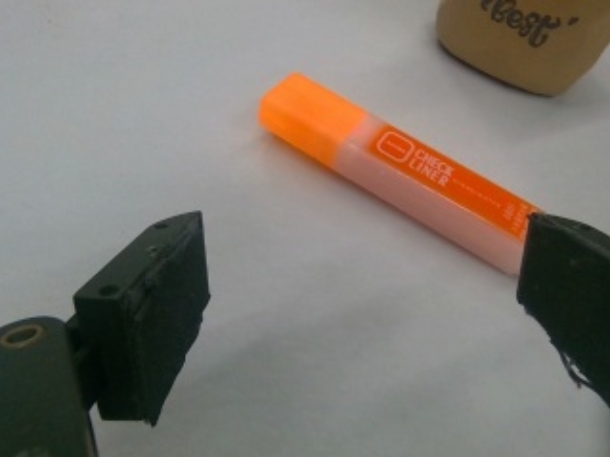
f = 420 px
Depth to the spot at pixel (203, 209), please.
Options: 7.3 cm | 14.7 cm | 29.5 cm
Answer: 14.7 cm
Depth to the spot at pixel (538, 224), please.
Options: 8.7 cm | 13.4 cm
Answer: 8.7 cm
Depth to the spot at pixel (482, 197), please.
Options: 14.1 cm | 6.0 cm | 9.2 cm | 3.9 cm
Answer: 14.1 cm
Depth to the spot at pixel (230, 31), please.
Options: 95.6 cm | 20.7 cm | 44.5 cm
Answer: 20.7 cm
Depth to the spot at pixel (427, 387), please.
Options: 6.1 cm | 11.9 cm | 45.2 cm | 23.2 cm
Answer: 11.9 cm
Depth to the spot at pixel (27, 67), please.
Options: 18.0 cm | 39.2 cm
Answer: 18.0 cm
